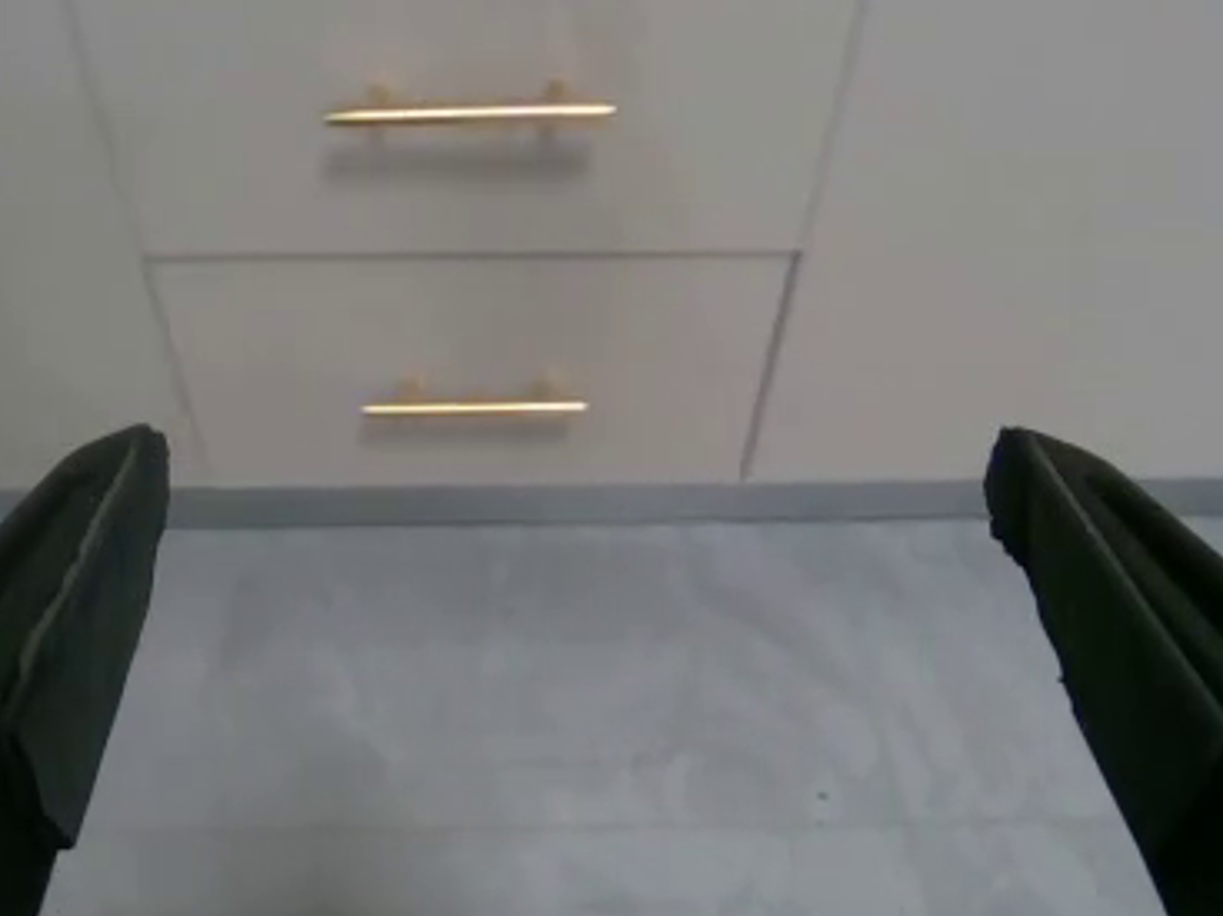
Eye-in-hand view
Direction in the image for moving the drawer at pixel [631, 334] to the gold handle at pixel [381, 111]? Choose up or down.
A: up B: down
A
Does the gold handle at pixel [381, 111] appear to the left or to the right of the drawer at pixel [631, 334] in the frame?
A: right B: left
B
